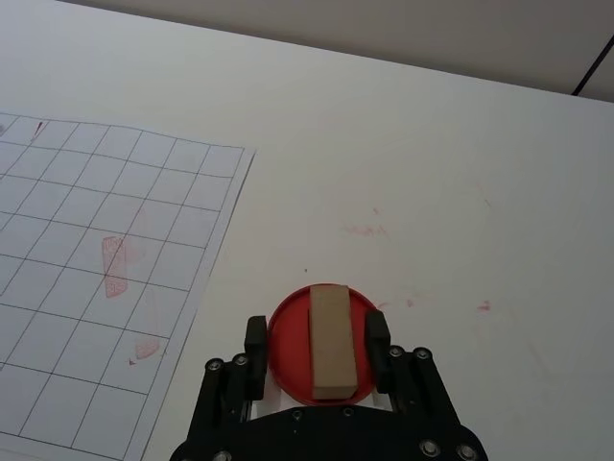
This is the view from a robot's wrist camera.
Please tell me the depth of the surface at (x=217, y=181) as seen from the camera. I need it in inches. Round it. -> 10
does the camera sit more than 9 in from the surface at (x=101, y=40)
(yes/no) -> yes
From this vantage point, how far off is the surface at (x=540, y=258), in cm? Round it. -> 24
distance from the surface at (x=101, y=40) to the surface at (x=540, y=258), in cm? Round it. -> 39
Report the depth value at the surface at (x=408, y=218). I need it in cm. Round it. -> 26
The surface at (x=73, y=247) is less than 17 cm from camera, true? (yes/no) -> no
